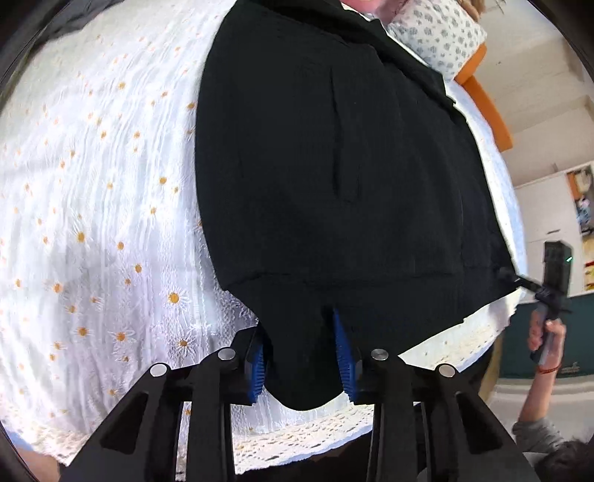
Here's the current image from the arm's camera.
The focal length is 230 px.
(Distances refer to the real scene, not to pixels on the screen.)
<question>Distance of the point at (154,331) relative to the point at (378,170)?</question>
<answer>17.4 cm</answer>
<question>What's the spatial distance between the point at (406,112) and the point at (306,115)?</question>
<answer>14.1 cm</answer>
<question>closest to cam between the point at (473,204) and the point at (378,170)?</question>
<answer>the point at (378,170)</answer>
<question>From where this photo was taken, how far away is the point at (291,326)?</question>
<answer>10.1 cm</answer>
